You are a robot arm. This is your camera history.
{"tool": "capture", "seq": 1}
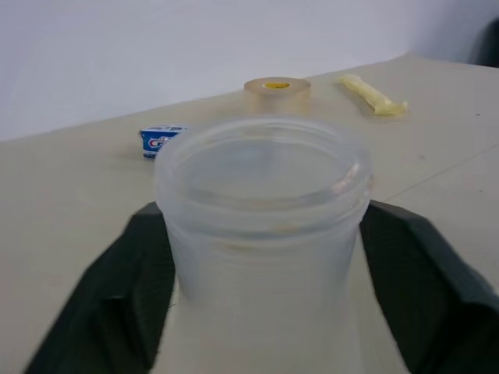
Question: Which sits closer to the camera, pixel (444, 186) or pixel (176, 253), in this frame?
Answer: pixel (176, 253)

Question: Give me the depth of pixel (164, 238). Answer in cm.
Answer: 6.8

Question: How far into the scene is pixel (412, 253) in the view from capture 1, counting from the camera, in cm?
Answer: 6.8

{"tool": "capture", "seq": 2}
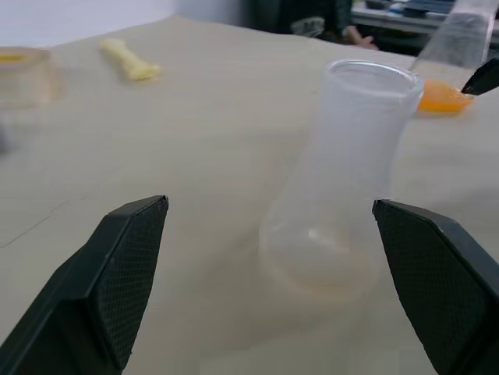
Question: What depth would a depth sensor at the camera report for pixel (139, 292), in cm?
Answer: 7.5

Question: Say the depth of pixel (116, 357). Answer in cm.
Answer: 6.4

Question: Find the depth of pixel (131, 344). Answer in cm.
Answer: 7.1

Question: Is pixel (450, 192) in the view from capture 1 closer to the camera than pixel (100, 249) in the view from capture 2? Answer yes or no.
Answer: No.

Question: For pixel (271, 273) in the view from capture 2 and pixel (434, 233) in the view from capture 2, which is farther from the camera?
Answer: pixel (271, 273) in the view from capture 2

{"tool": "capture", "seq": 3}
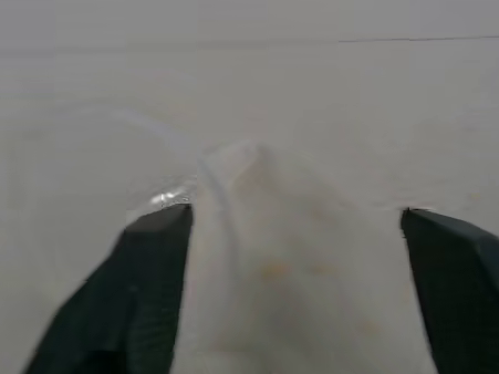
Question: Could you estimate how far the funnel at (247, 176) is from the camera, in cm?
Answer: 15.8

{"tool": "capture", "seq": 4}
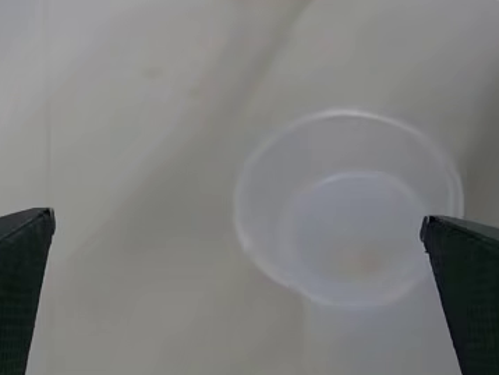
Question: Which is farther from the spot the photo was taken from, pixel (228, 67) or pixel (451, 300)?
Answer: pixel (228, 67)

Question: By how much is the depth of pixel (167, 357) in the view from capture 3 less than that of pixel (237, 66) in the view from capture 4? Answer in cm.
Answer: 37.3

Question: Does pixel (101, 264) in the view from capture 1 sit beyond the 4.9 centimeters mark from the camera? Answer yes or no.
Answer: Yes.

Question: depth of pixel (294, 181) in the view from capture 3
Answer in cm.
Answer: 15.7

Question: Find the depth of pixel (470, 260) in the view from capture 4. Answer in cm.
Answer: 9.0

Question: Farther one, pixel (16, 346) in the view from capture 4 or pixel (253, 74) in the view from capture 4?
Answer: pixel (253, 74) in the view from capture 4

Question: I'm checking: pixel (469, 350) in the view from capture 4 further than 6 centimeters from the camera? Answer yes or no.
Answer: Yes.

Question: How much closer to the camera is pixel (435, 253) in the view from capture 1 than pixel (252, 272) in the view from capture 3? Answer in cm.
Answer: 6.5

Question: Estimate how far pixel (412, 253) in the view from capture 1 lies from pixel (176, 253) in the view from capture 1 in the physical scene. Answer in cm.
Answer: 5.4

